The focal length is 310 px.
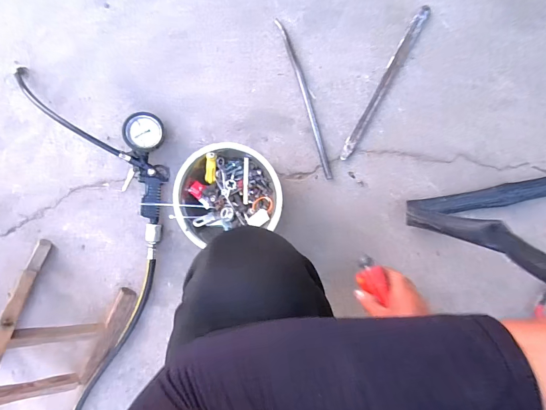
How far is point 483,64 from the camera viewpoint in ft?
1.72

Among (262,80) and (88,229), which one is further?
(88,229)

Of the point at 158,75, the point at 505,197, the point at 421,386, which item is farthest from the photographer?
the point at 158,75

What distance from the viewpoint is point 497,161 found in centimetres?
52.3

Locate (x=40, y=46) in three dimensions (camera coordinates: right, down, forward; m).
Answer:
(-0.482, -0.328, 0.652)

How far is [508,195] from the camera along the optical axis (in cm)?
51.1

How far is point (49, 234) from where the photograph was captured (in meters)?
0.67

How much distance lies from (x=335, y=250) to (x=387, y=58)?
35.0 cm

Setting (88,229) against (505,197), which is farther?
(88,229)

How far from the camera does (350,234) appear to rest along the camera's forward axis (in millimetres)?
578

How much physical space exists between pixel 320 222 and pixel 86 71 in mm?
558

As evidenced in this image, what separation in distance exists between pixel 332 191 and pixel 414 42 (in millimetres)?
287

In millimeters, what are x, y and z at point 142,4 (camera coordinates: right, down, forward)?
(-254, -390, 612)

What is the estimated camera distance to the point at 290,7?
22.35 inches

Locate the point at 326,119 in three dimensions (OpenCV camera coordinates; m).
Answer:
(0.097, -0.155, 0.571)

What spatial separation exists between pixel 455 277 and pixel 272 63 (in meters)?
0.50

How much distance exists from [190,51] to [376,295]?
554mm

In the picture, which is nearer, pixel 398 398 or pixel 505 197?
pixel 398 398

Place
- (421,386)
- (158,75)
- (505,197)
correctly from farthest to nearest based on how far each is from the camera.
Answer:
(158,75) > (505,197) > (421,386)

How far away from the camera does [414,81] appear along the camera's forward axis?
1.774 feet

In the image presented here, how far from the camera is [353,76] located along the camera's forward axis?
56.0cm

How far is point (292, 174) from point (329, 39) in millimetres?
249

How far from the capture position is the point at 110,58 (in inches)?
24.65
